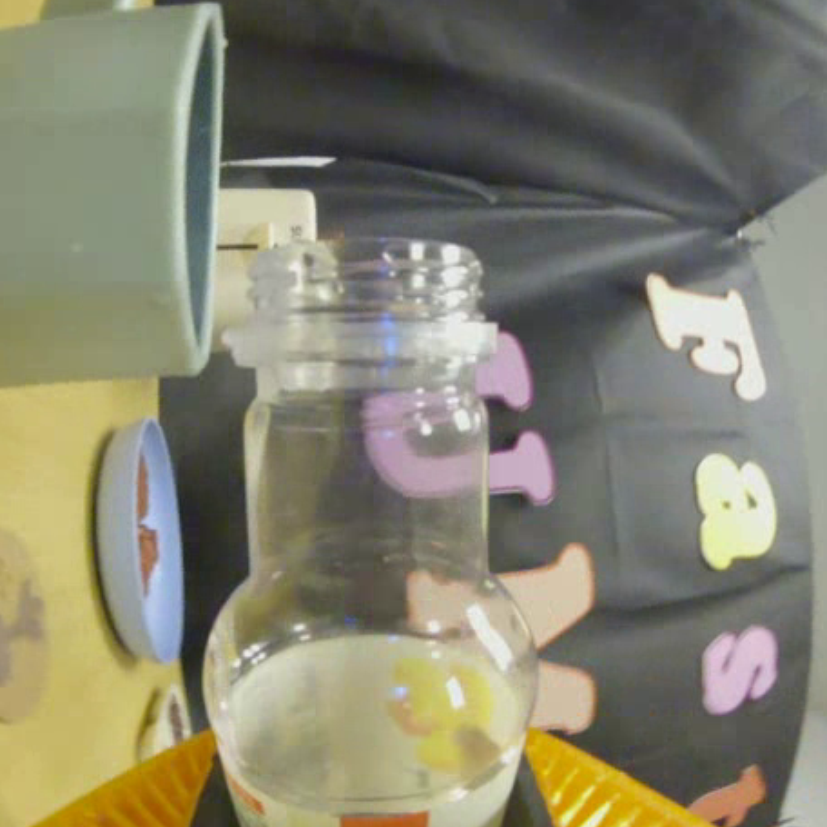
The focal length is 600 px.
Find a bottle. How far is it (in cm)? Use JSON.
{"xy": [369, 653], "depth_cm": 8.8}
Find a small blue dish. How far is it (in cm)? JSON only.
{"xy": [144, 626], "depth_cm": 32.0}
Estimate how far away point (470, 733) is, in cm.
8.9
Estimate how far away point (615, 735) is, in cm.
92.5
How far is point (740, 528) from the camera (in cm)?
112.3
